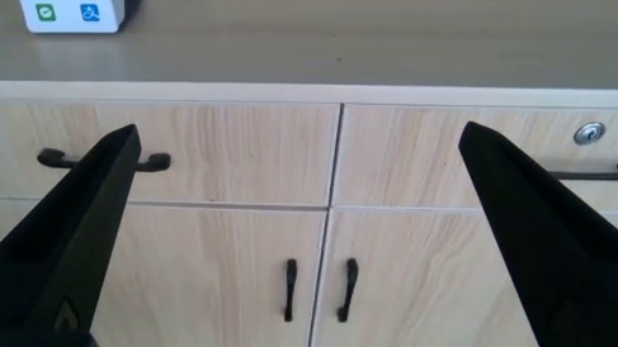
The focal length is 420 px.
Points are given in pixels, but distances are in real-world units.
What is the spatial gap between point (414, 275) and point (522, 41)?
1.012 ft

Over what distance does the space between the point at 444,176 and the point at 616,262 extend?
0.364 meters

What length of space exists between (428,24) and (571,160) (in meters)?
0.201

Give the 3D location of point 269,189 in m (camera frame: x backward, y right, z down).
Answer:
(-0.432, -0.042, 0.017)

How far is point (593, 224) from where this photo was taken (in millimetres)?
89

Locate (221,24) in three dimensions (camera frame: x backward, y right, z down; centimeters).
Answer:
(-43.2, -9.5, -16.0)

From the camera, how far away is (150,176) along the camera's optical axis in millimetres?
412

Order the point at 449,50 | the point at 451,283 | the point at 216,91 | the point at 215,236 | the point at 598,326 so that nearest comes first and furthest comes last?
the point at 598,326, the point at 216,91, the point at 449,50, the point at 215,236, the point at 451,283

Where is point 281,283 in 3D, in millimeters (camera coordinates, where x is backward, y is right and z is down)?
(-559, -39, 146)

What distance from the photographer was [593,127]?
406 millimetres

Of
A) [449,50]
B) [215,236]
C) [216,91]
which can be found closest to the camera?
[216,91]

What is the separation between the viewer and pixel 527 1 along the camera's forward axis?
53.3 cm

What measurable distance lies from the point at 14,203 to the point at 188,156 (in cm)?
21.9

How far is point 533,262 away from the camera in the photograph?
0.316ft

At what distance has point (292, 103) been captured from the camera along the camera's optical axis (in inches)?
14.12

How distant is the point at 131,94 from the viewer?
340 mm

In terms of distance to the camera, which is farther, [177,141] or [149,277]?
[149,277]

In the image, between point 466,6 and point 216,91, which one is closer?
point 216,91

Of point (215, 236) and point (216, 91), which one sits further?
point (215, 236)

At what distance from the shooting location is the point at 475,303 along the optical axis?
2.031 ft

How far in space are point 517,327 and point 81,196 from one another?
0.722 metres

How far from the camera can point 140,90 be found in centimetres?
34.0

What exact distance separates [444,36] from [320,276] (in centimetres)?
32.6
